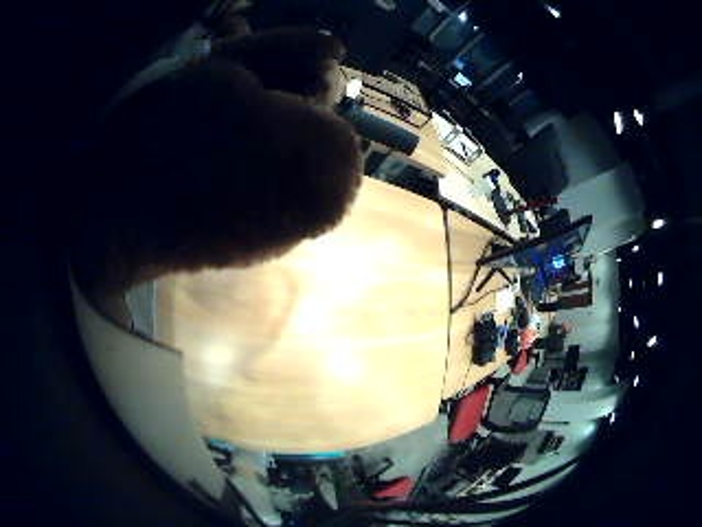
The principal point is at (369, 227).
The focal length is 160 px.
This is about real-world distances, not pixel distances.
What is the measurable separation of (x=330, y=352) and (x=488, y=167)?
1485mm

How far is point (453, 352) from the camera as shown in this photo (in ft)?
1.544

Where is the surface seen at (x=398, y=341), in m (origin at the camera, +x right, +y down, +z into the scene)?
(0.079, 0.245, 0.359)

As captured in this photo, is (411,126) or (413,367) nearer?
(413,367)

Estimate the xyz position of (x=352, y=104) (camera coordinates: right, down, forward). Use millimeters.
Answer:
(-32, -322, 319)

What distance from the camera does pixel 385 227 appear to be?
1.416ft

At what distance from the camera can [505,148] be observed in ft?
5.339

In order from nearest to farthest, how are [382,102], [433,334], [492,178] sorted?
[433,334]
[382,102]
[492,178]

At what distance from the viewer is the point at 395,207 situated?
0.466 meters

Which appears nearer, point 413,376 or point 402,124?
point 413,376

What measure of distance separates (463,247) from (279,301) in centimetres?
67.1

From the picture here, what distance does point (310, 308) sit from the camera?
0.306 metres

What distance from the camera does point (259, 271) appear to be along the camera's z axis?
0.286 m

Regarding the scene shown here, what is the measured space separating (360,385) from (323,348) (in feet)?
0.428

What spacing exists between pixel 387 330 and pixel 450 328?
11.59 inches

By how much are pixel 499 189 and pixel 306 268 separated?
1.329m

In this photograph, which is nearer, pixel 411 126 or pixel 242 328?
pixel 242 328

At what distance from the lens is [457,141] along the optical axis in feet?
2.870

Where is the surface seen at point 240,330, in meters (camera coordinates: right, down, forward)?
(-0.238, 0.170, 0.238)

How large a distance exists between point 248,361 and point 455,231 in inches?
29.91

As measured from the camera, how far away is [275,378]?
23.4 cm

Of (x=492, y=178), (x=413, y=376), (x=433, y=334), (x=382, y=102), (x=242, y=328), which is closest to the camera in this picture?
(x=242, y=328)

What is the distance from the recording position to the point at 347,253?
1.217ft
